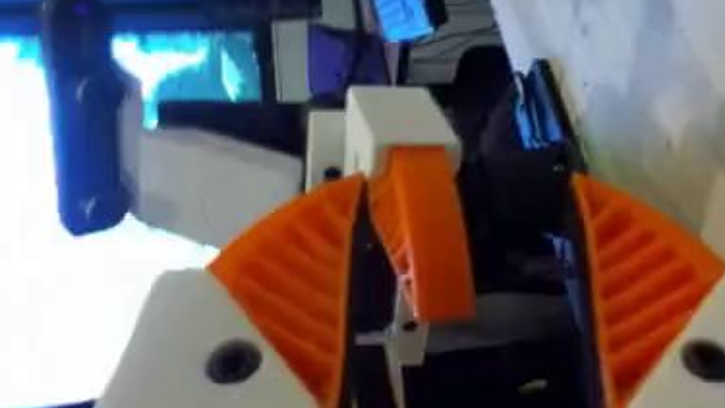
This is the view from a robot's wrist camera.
Estimate how far from the lens point x=142, y=207 is.
a) 10.1 cm b) 66.0 cm c) 18.9 cm d) 35.3 cm
d) 35.3 cm
distance camera point x=720, y=323
a) 18.4 cm b) 10.8 cm
b) 10.8 cm
distance from point x=592, y=240 to point x=720, y=323?
a) 3.1 cm b) 5.2 cm
a) 3.1 cm
Compared with point x=687, y=140, is point x=366, y=120 closer to the camera?
a) Yes b) No
a) Yes
Which one is closer to the lens, point x=229, y=273 or point x=621, y=140, in this image?
a) point x=229, y=273 b) point x=621, y=140
a) point x=229, y=273
